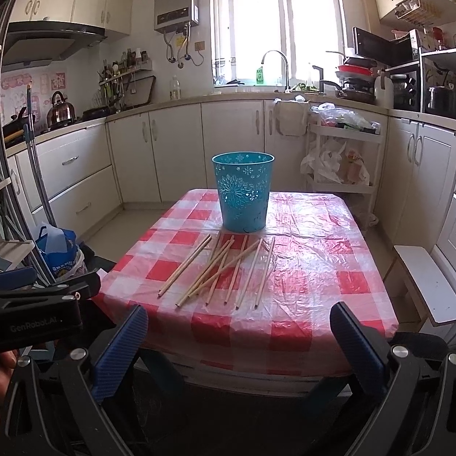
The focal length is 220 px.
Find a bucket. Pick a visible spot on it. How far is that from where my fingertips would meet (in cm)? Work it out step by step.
Where the fingertips would meet: at (240, 305), depth ≈ 12.9 cm
Bucket: at (242, 173), depth ≈ 41.3 cm
Forward = object depth − fingertip depth = 41.3 − 12.9 = 28.4 cm
Right of the fingertips ≈ 0.5 cm
Down from the fingertips ≈ -17.1 cm
Total distance = √(forward² + right² + down²) = √(28.4² + 0.5² + (-17.1)²) = 33.2 cm
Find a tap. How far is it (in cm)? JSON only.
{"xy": [280, 53], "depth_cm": 121.0}
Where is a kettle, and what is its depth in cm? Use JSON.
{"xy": [66, 116], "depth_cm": 104.8}
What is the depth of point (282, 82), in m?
1.407
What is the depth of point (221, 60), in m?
1.400
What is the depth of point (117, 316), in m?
0.328
